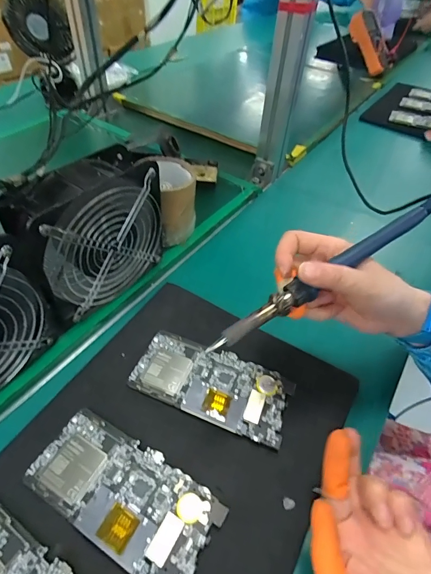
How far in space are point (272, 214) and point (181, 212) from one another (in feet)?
0.666

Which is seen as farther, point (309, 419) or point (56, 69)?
point (56, 69)

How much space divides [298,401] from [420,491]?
0.468 feet

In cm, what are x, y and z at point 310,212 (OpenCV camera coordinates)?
(16.3, -12.9, 59.9)

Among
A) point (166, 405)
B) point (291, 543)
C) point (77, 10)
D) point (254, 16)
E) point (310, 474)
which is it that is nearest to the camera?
point (291, 543)

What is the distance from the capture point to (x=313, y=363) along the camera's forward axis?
37.7 cm

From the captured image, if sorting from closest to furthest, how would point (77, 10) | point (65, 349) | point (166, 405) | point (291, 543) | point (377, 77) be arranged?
point (291, 543), point (166, 405), point (65, 349), point (77, 10), point (377, 77)

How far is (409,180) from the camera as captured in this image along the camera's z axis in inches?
28.00

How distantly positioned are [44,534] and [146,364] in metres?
0.155

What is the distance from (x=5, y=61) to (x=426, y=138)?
1490 mm

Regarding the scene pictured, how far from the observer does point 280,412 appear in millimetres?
336

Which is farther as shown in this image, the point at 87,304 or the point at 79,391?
the point at 87,304

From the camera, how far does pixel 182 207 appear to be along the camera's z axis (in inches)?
17.49

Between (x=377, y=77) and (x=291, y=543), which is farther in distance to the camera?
(x=377, y=77)

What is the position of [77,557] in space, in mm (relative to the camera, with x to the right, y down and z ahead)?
(-100, 196, 256)

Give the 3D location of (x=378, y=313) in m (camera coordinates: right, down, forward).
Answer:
(0.131, 0.021, 0.285)

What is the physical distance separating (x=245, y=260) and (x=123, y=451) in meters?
0.347

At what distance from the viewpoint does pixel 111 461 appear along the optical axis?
0.982 ft

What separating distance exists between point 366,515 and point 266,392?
0.122 metres

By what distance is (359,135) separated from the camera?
2.497 feet

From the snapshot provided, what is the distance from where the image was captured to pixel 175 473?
0.295 meters

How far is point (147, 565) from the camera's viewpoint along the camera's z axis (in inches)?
9.99

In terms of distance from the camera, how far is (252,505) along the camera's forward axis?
0.954 ft
